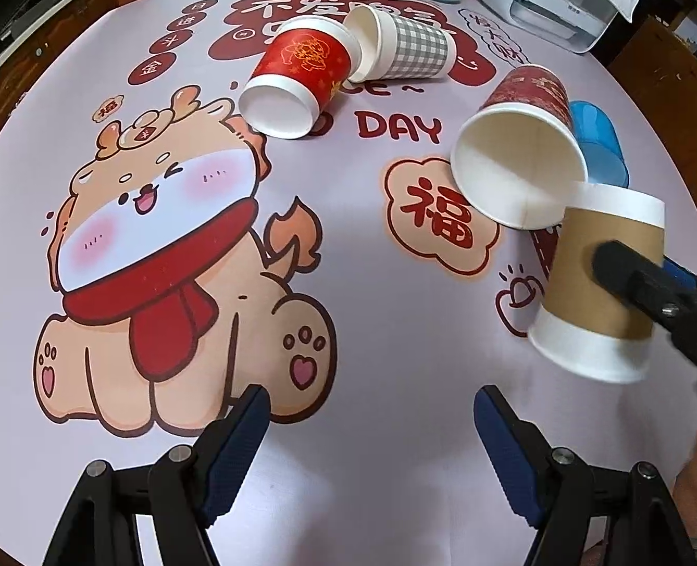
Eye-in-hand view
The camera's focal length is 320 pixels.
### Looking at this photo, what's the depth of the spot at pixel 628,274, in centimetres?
The spot at pixel 628,274 sits 8.2 centimetres from the camera.

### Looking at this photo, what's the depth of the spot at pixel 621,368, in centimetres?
The spot at pixel 621,368 sits 9.3 centimetres from the camera.

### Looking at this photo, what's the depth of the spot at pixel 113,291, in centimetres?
The spot at pixel 113,291 sits 15.7 centimetres from the camera.

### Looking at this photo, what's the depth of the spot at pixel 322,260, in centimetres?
The spot at pixel 322,260 sits 17.8 centimetres from the camera.

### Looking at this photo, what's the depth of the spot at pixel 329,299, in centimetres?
The spot at pixel 329,299 sits 17.1 centimetres from the camera.

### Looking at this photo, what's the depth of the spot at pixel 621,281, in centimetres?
The spot at pixel 621,281 sits 8.5 centimetres from the camera.

